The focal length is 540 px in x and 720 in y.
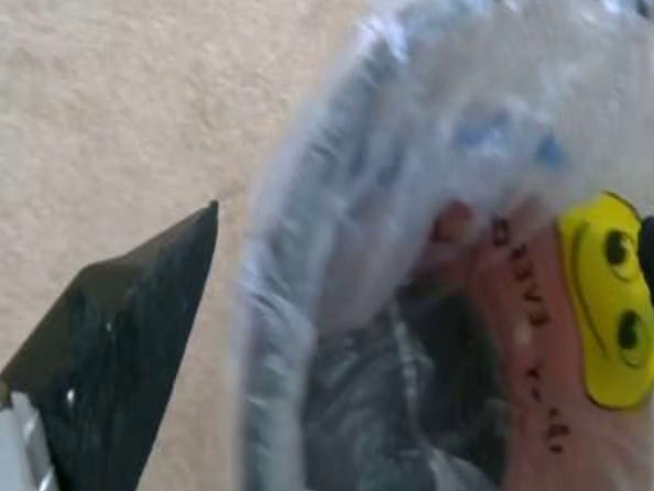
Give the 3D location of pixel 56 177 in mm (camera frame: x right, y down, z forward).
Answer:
(-186, -36, 397)

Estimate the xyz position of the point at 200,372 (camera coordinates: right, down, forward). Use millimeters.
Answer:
(-87, 67, 393)

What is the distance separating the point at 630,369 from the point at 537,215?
0.260ft

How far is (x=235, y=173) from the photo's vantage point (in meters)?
0.422

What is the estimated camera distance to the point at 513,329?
345mm

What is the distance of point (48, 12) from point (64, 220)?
11.7 centimetres

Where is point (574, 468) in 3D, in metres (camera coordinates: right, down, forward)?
(0.149, 0.101, 0.312)

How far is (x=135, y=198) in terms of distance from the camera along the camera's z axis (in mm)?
405

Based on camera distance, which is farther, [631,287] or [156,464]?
[156,464]

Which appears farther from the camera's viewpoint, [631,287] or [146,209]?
[146,209]

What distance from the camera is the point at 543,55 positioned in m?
0.193

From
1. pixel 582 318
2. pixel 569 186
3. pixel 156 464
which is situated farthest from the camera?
pixel 156 464

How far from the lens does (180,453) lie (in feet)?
1.249

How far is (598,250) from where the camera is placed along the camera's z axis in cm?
27.2

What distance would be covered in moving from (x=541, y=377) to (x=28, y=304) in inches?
13.25

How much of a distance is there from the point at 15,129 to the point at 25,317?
3.90 inches

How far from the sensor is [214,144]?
42.3cm

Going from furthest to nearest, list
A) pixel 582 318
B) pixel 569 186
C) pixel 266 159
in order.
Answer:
pixel 266 159, pixel 582 318, pixel 569 186

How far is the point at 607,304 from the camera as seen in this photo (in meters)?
0.277

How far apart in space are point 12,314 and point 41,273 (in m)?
0.025

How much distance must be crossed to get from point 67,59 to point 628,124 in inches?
14.75

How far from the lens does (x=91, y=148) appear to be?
405 millimetres

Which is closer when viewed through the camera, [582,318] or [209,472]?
[582,318]
